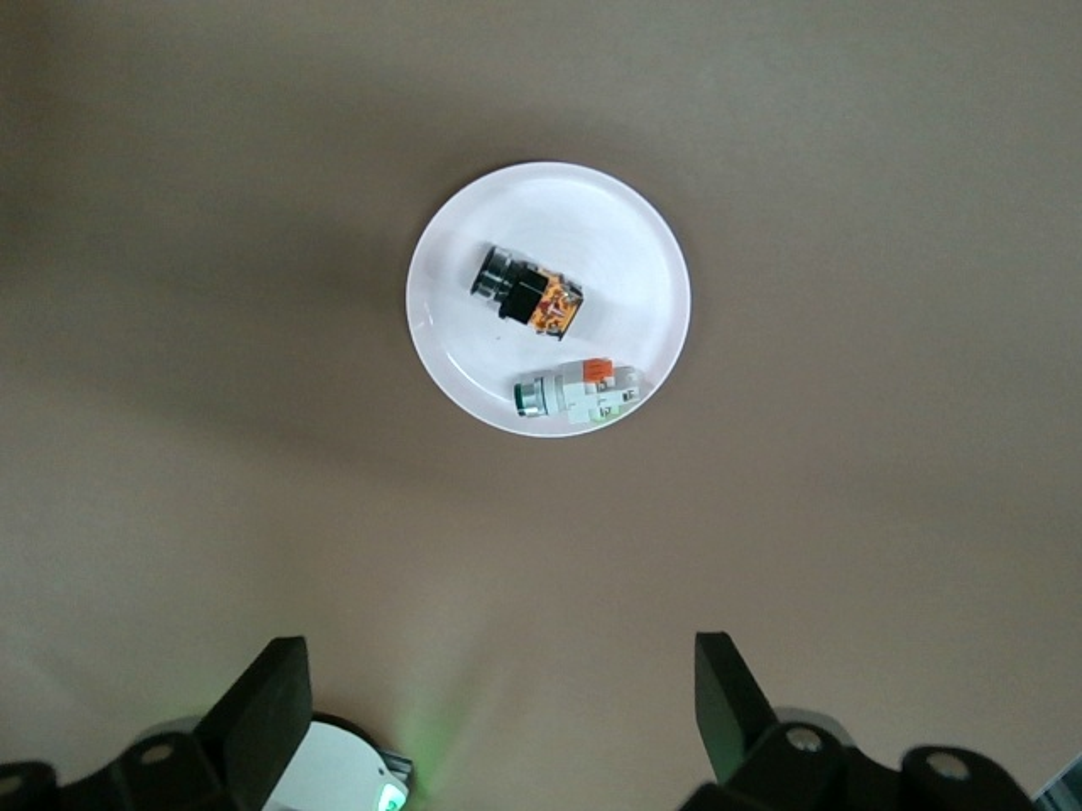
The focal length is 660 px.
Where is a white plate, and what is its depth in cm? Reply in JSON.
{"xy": [565, 215], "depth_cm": 40.9}
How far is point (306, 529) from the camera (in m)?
0.531
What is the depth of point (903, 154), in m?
0.390
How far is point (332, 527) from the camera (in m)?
0.529
